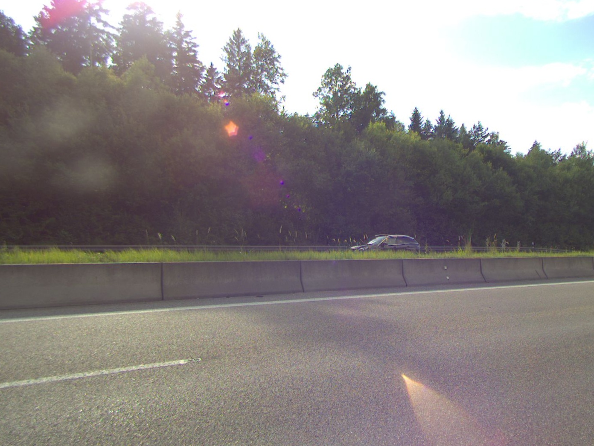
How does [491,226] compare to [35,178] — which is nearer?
[35,178]

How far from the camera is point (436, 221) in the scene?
42700 mm

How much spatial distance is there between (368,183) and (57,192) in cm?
2421

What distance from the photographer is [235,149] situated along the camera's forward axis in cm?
3348

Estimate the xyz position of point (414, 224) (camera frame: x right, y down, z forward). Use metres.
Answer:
(11.92, 0.10, 41.96)

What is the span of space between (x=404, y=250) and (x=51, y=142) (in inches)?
936

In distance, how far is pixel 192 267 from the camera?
9911 mm

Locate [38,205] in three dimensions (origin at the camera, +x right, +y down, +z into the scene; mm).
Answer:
(-16182, -1037, 27296)

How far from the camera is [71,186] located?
2762 centimetres

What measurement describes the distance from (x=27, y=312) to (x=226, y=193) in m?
26.3

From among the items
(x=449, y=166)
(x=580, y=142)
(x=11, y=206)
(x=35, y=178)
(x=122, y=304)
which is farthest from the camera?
(x=580, y=142)

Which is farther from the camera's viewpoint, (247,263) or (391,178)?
(391,178)

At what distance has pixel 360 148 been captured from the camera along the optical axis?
123ft

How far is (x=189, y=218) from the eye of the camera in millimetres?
31783

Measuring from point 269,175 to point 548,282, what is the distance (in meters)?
23.9

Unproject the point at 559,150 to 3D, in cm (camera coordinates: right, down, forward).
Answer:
(4518, -1197, 7052)

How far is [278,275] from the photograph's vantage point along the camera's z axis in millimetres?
10878

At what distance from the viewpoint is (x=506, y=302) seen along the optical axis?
9108 millimetres

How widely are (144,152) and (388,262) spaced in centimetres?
2193

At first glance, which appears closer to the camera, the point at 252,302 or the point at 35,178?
the point at 252,302

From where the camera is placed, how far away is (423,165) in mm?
44396

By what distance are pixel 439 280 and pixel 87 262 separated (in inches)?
391

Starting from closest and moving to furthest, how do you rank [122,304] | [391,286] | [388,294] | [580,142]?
[122,304] < [388,294] < [391,286] < [580,142]
